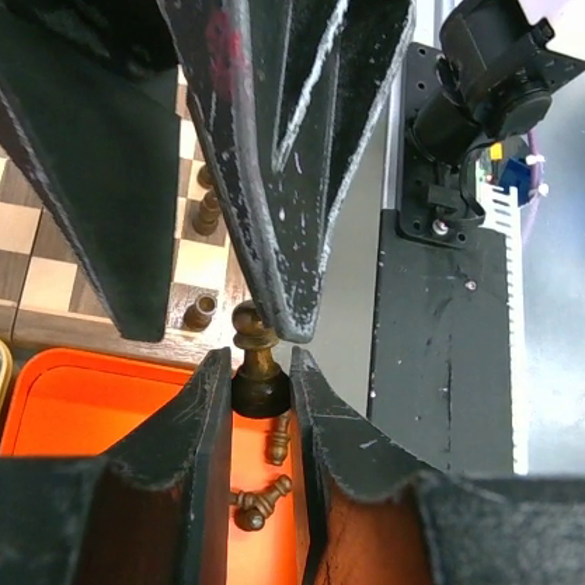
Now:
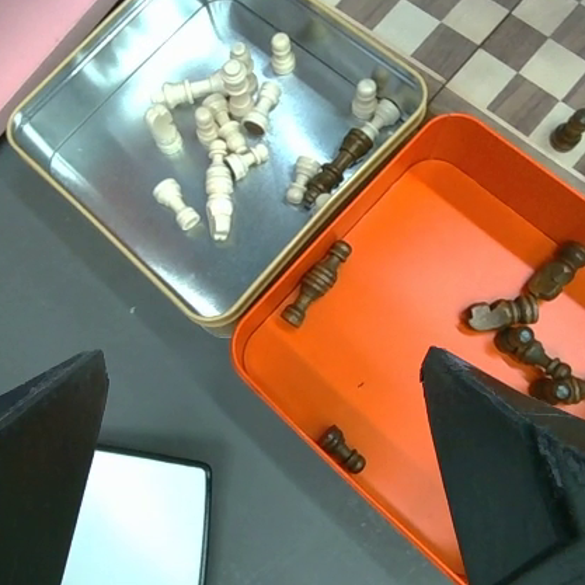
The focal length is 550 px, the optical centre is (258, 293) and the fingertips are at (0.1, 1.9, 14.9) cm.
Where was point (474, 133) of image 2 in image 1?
[69, 356]
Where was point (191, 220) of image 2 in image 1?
out of view
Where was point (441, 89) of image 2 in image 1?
[16, 313]
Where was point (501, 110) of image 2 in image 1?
[82, 308]
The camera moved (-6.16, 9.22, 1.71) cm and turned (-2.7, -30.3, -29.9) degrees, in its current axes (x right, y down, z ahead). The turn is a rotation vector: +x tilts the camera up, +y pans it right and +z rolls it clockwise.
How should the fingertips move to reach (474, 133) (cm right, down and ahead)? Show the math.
Match in image 1: (69, 356)
Lens distortion: small
Without the rotation = (69, 356) rotated by (2.7, 30.3, 29.9) degrees = (356, 304)
Shift in y = 304 − 133 = 171 px
Pixels from centre = 304 − 293 = 11 px
Depth = (focal length × move down − pixels from centre × move ahead) / shift = (550 × 9.22 − 11 × 1.71) / 171 = (5071 − 18.81) / 171 = 5052.19 / 171 = 29.5 cm
Right of the camera ≈ 11.7 cm
Down from the camera ≈ -8.7 cm
From the fingertips = (right, down, depth) − fingertips = (11.7, -8.7, 29.5) − (0.1, 1.9, 14.9) = (11.6, -10.6, 14.6) cm
Would closing now pinch that exact spot? no
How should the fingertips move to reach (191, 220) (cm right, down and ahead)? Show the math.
Match in image 1: out of view, so can't triangulate
Estimated depth ≈ 33.8 cm
Right of the camera = (x − centre x) × depth / focal length = (191 − 258) × 33.8 / 550 = -4.1 cm
Down from the camera = (y − centre y) × depth / focal length = (220 − 293) × 33.8 / 550 = -4.5 cm
From the fingertips = (right, down, depth) − fingertips = (-4.1, -4.5, 33.8) − (0.1, 1.9, 14.9) = (-4.2, -6.4, 18.9) cm
Would closing now pinch that exact spot? no
